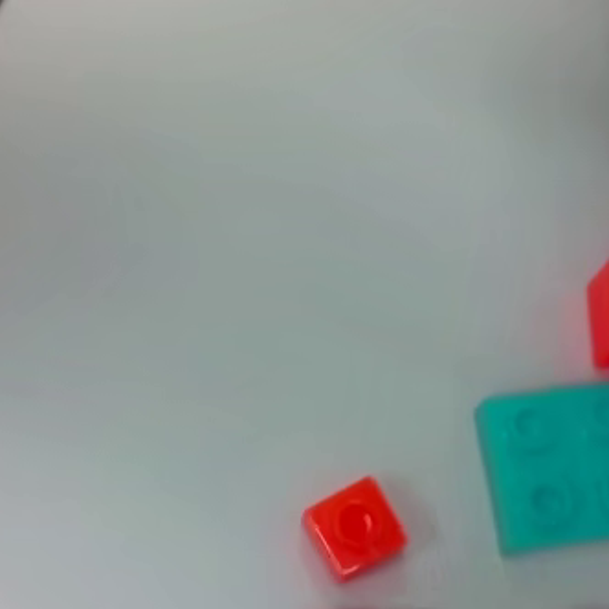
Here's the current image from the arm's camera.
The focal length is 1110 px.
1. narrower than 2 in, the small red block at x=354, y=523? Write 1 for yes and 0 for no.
1
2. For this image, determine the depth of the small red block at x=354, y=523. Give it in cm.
21.2 cm
